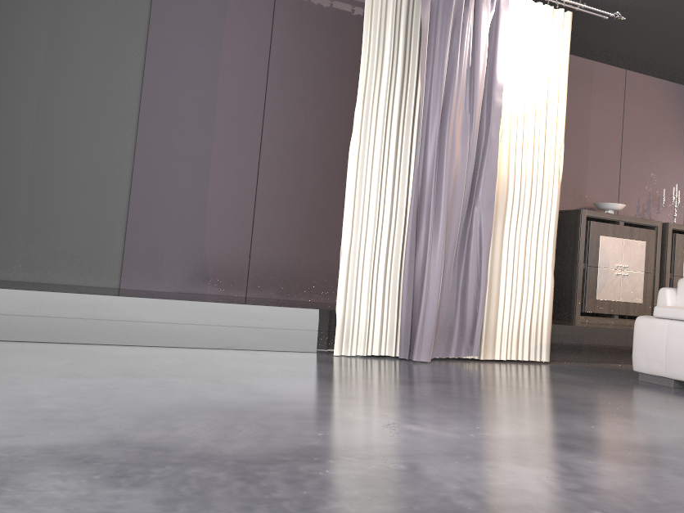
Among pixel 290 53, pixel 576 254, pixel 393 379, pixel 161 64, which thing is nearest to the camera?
pixel 393 379

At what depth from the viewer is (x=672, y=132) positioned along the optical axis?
26.2 ft

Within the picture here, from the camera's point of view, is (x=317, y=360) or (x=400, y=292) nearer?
(x=317, y=360)

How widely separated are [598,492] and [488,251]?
3277 millimetres

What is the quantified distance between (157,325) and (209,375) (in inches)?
43.1

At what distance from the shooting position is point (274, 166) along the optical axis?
5971mm

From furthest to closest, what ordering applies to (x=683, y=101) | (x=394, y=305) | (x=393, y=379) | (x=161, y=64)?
1. (x=683, y=101)
2. (x=161, y=64)
3. (x=394, y=305)
4. (x=393, y=379)

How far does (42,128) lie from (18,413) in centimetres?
332

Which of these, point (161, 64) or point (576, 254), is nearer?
point (161, 64)

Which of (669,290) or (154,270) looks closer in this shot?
(669,290)

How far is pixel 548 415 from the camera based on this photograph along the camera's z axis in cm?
336

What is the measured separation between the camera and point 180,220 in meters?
5.64

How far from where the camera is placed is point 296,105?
19.8ft

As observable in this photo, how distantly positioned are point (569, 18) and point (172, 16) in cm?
319

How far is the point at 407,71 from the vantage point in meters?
5.18

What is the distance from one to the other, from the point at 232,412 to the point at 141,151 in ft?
10.7

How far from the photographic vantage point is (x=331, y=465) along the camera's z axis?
2.14 metres

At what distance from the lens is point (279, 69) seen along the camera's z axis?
5.98 metres

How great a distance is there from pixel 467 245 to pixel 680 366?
1616mm

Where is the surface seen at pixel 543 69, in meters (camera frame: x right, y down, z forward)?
(1.61, -1.49, 5.72)

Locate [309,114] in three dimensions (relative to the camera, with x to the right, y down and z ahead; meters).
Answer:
(-0.27, -1.20, 6.10)

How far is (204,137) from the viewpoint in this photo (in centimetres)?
571

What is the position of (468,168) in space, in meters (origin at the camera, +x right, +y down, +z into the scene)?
(0.92, -0.64, 5.27)
